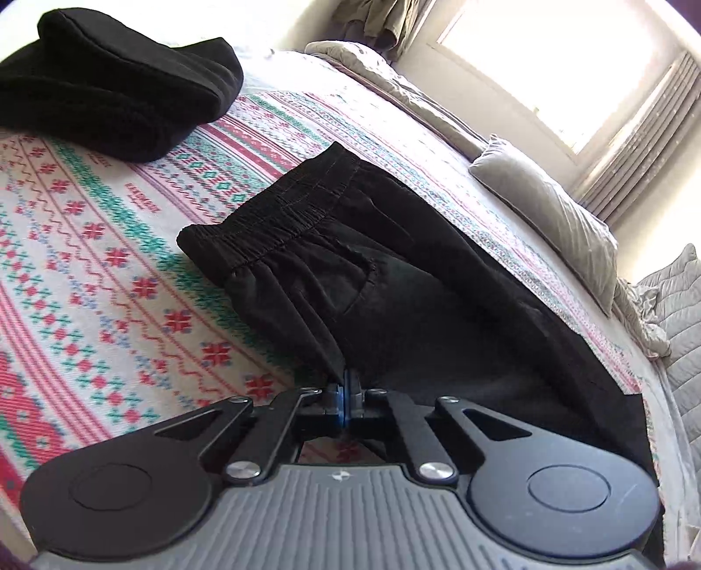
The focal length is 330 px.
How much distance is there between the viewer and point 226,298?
186 mm

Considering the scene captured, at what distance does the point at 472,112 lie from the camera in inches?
75.27

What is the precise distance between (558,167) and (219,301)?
8.401ft

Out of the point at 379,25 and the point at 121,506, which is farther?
the point at 379,25

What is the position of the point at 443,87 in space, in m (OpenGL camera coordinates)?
(0.715, 1.491, -1.879)

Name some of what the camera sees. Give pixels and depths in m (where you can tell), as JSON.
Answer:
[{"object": "gathered elastic waistband", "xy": [272, 228]}, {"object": "grey pillow", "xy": [547, 215], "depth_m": 0.745}, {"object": "black pants", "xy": [394, 280]}]

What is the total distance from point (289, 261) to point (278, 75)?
549 mm

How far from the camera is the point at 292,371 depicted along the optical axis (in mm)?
177

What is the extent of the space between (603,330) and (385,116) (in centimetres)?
74.5

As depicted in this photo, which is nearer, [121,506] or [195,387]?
[121,506]

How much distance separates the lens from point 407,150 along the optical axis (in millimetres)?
565

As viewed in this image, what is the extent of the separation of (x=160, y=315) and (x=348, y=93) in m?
0.773

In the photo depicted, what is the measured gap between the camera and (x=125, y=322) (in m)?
0.144

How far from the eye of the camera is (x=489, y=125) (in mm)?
1922

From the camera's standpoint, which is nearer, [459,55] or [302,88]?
[302,88]

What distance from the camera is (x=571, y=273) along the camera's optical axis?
2.392 ft

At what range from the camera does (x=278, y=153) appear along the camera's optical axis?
1.080 feet

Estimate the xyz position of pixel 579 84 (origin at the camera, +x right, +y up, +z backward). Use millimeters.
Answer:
(1769, 1591, -1538)
